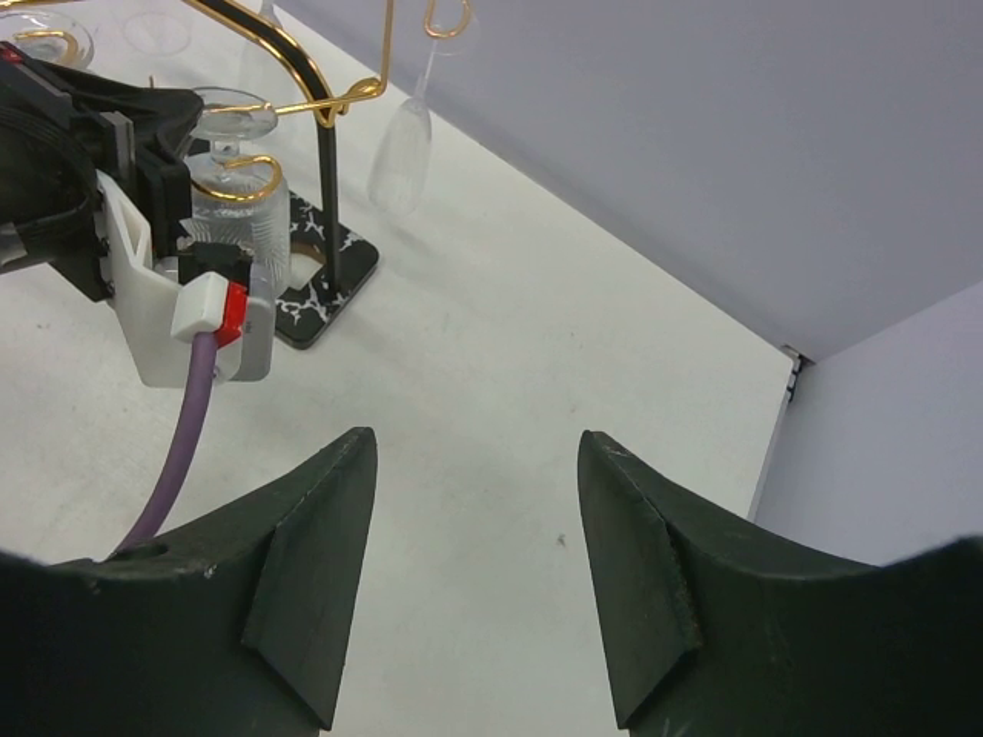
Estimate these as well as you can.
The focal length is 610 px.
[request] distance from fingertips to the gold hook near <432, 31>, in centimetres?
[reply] 37.0 centimetres from the fingertips.
